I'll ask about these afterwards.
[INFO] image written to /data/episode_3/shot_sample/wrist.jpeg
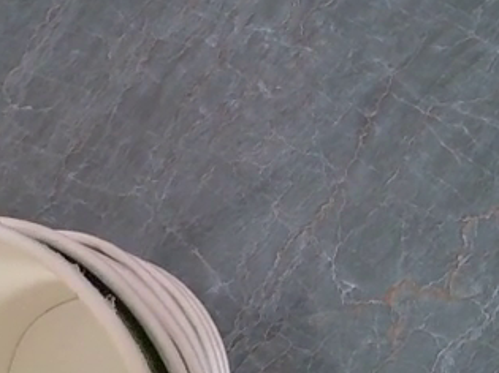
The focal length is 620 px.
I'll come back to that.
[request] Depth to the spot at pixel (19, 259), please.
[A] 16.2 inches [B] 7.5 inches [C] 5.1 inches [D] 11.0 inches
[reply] C
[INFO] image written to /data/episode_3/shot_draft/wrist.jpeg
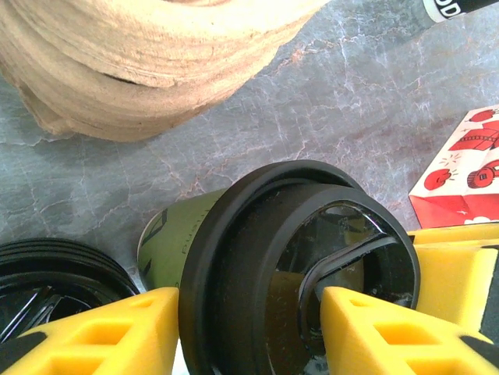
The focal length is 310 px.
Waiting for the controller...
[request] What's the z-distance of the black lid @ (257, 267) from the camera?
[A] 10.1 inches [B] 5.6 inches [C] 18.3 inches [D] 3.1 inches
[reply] D
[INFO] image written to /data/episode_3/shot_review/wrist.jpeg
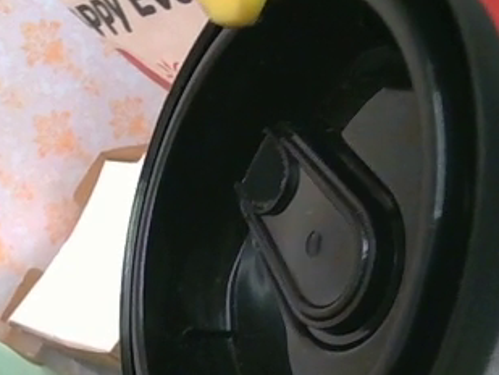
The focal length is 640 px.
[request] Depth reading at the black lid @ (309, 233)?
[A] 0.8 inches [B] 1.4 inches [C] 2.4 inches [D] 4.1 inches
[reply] D
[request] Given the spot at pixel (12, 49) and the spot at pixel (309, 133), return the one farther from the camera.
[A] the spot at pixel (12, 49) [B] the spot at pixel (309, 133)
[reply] A
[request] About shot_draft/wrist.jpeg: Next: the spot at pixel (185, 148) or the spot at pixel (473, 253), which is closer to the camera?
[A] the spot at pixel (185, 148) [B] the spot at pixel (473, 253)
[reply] B
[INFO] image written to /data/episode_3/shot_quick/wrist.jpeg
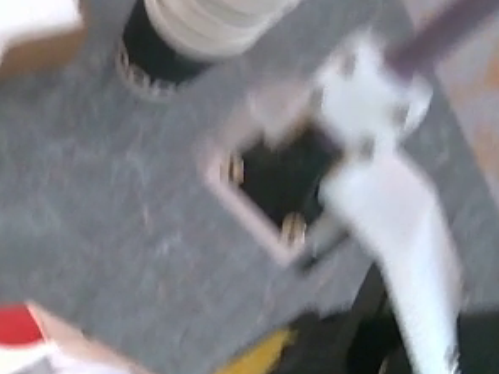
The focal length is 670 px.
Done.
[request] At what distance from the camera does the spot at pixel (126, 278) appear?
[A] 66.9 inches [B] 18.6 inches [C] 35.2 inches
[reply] B
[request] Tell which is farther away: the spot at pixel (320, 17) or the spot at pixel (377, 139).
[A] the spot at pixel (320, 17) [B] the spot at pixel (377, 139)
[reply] A
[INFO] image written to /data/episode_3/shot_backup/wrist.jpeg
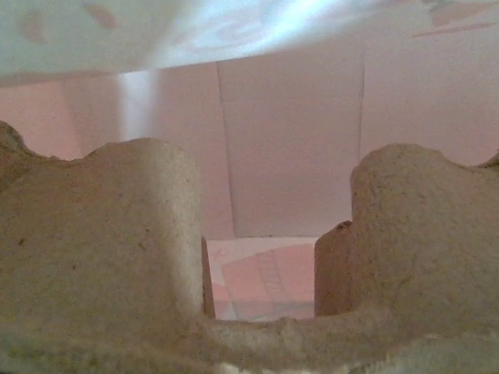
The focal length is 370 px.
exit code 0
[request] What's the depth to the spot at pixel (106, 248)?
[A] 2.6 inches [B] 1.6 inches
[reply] A
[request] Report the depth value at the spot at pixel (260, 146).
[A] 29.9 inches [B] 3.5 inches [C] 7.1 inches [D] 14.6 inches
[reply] C
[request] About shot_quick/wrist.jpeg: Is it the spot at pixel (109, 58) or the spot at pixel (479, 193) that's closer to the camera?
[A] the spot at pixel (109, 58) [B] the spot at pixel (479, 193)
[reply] A
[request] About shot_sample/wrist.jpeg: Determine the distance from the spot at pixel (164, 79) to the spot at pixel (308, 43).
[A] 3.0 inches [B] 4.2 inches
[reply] A
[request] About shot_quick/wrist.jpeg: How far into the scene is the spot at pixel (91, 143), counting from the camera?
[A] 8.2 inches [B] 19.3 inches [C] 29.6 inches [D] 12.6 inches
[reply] B
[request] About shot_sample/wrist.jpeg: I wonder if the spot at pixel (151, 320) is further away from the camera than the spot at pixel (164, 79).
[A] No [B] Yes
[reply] A
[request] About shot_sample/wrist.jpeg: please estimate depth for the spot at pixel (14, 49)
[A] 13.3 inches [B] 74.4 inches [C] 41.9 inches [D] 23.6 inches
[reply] A
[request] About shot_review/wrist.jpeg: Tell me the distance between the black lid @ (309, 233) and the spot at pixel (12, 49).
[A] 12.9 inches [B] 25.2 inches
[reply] B
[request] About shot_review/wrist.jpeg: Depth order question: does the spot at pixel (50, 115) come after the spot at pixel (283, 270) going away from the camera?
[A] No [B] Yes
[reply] B
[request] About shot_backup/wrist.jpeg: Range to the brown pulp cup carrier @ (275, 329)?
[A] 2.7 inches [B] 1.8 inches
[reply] A
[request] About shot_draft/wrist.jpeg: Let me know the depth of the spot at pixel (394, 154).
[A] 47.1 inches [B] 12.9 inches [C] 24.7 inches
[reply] B
